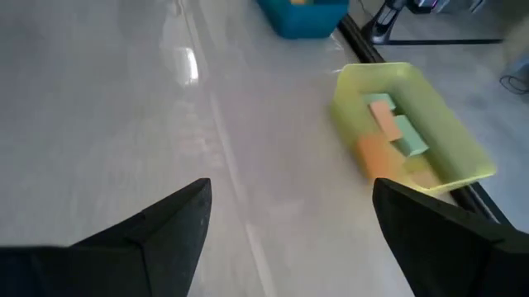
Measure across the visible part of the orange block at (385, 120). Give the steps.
Physical size: about 5.8 cm
Edge pixels: (377, 102), (395, 139)
Apparent size = sqrt((395 - 377)^2 + (139 - 102)^2) = 41 px
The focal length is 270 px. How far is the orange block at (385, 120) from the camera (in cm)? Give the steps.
Depth = focal length * physical size / apparent size = 270 * 5.8 / 41 = 38.2 cm
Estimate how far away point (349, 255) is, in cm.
28.0
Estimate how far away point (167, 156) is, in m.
0.301
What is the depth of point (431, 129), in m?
0.370
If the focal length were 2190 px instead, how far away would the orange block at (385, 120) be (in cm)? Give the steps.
Depth = focal length * physical size / apparent size = 2190 * 5.8 / 41 = 309.8 cm
